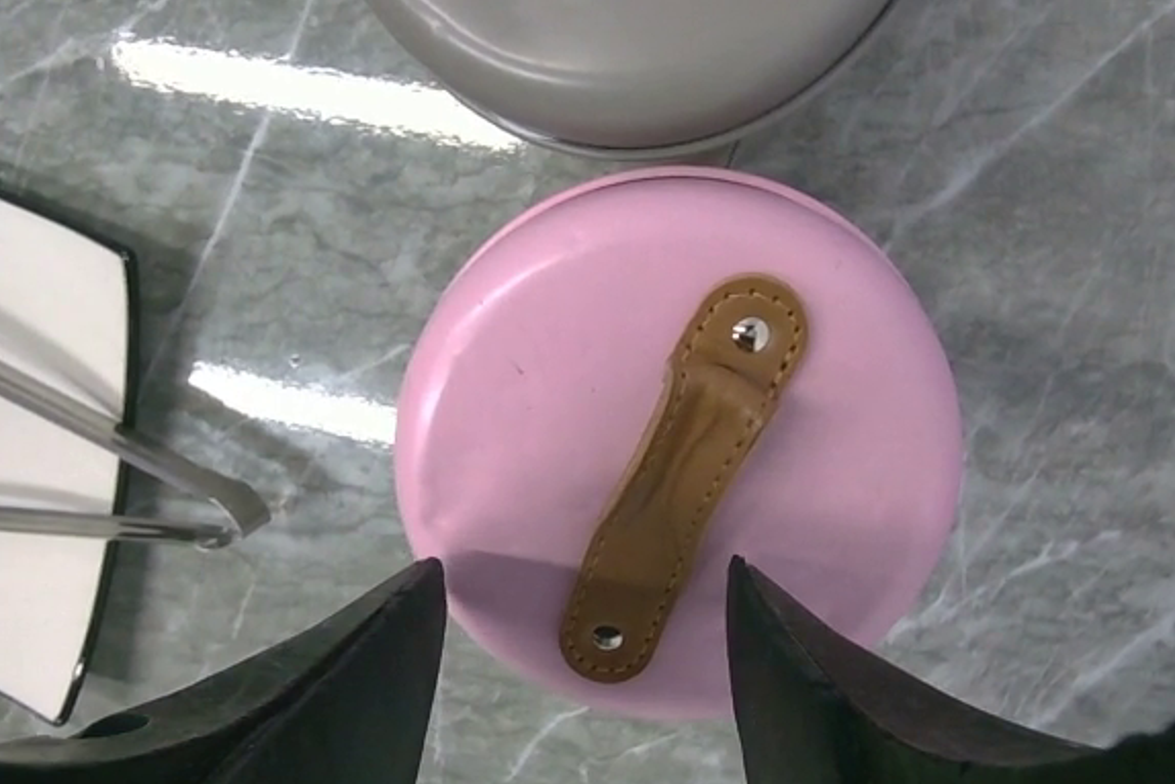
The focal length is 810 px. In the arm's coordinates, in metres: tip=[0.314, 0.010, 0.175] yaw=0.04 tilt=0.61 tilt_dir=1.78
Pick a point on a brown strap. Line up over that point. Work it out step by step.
Brown strap: pixel (686, 475)
Going straight down, the gripper lands at: (581, 578)
Error right in the picture ≈ 0.020 m
Error up in the picture ≈ 0.023 m
Picture right, in the arm's axes = (cos(yaw), sin(yaw)) = (cos(0.04), sin(0.04)) = (0.999, 0.040)
Picture up, in the arm's axes = (-sin(yaw), cos(yaw)) = (-0.040, 0.999)
Move = error right × picture right + error up × picture up = 0.020 × (0.999, 0.040) + 0.023 × (-0.040, 0.999) = (0.019, 0.024) m
Target = tip + move = (0.314, 0.010) + (0.019, 0.024) = (0.333, 0.034) m
Length of the move = √(0.019² + 0.024²) = 0.031 m
Lined up before moving (within 0.02 m)? 0.031 ≥ 0.02, so no
